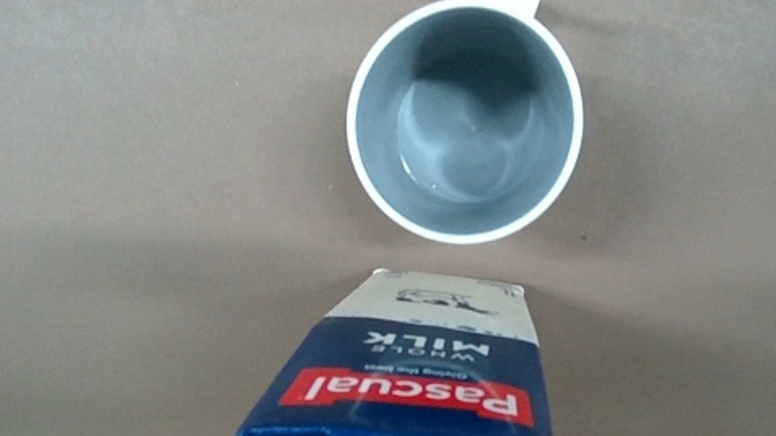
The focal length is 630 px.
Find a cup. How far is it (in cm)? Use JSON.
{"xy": [464, 109], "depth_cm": 30.3}
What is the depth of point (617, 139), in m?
0.305
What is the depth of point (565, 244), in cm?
31.7
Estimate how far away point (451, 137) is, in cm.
30.6
